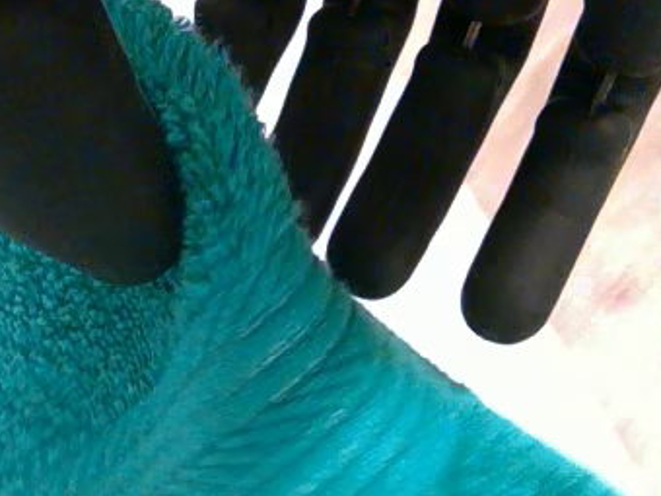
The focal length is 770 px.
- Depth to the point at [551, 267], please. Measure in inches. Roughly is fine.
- Roughly 5 inches.
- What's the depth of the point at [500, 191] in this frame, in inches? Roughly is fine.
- 28 inches or so.
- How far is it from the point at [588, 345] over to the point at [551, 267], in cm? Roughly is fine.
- Around 57 centimeters, point to point.
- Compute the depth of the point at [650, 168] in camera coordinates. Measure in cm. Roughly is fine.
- Maybe 64 centimeters.
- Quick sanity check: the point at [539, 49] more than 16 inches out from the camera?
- yes
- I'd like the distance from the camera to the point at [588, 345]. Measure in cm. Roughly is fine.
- Its depth is about 67 centimeters.
